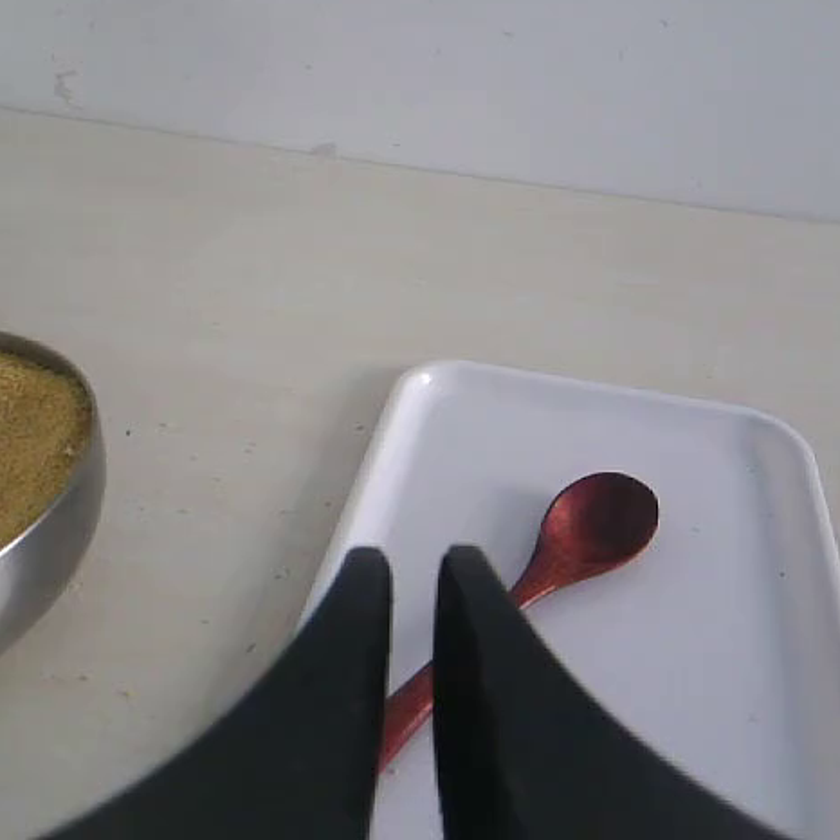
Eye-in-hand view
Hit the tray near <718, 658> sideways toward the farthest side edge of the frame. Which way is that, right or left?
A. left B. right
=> A
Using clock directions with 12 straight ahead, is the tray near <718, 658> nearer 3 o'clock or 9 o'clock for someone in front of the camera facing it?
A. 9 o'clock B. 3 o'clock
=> A
